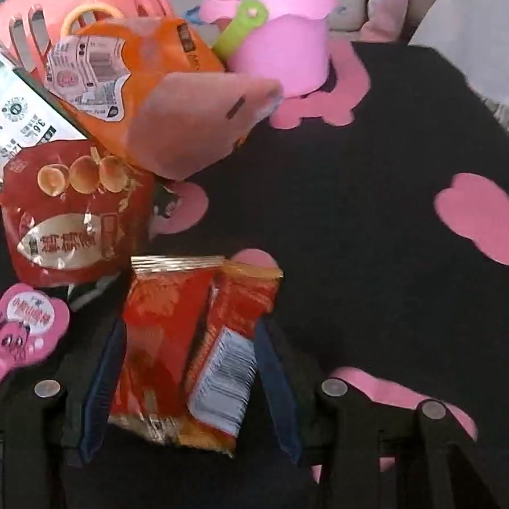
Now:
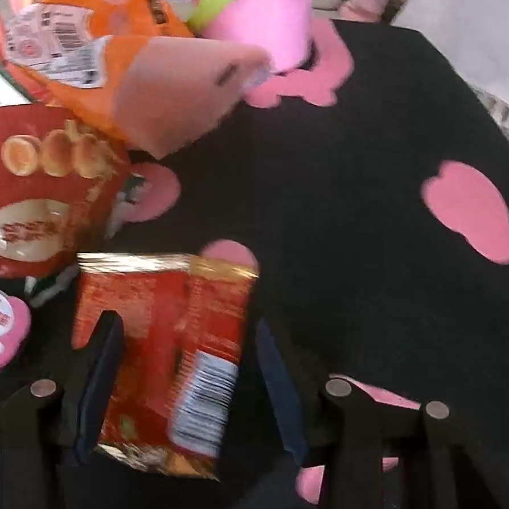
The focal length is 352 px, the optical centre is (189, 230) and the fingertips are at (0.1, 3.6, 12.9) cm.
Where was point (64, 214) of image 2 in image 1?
[97, 225]
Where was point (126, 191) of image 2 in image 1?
[159, 206]
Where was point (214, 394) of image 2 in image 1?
[237, 377]
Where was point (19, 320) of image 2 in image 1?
[59, 319]
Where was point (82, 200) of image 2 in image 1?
[114, 212]
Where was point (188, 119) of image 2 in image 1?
[200, 149]
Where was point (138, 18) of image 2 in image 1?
[168, 47]
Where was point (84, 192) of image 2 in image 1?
[115, 204]
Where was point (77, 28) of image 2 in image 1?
[111, 57]
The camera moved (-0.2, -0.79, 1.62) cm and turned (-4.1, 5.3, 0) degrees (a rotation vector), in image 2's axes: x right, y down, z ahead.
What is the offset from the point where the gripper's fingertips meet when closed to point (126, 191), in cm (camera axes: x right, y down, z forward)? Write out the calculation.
In image 1: (159, 206)
Lens distortion: small
With the camera's turn undone = (159, 206) rotated by (4.1, -5.3, 0) degrees = (125, 180)
Parallax in y = 180 - 191 = -11 px
Pixels from centre = 180 - 230 = -50 px
Depth = (focal length * move down - pixels from centre * move ahead) / parallax = (352 * (-0.79) - (-50) * 1.62) / (-11) = (-278.08 - (-81)) / (-11) = -197.08 / (-11) = 17.9 cm
Right of the camera = (x - centre x) * depth / focal length = (126 - 189) * 17.9 / 352 = -3.2 cm
Down from the camera = (y - centre y) * depth / focal length = (191 - 230) * 17.9 / 352 = -2.0 cm
From the fingertips = (right, down, depth) - fingertips = (-3.2, -2.0, 17.9) - (0.1, 3.6, 12.9) = (-3.3, -5.6, 5.0) cm
If I closed now, would that point be between the fingertips? no
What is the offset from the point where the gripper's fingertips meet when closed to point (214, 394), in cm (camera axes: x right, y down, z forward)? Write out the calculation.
In image 1: (237, 377)
Lens distortion: significant, but it mostly cancels in the depth
With the camera's turn undone = (237, 377) rotated by (4.1, -5.3, 0) degrees = (203, 347)
Parallax in y = 347 - 394 = -47 px
Pixels from centre = 347 - 230 = 117 px
Depth = (focal length * move down - pixels from centre * move ahead) / parallax = (352 * (-0.79) - 117 * 1.62) / (-47) = (-278.08 - 189.54) / (-47) = -467.62 / (-47) = 9.9 cm
Right of the camera: about 0.8 cm
Down from the camera: about 5.1 cm
From the fingertips = (right, down, depth) - fingertips = (0.8, 5.1, 9.9) - (0.1, 3.6, 12.9) = (0.7, 1.5, -3.0) cm
If I closed now, would that point be between the fingertips? maybe
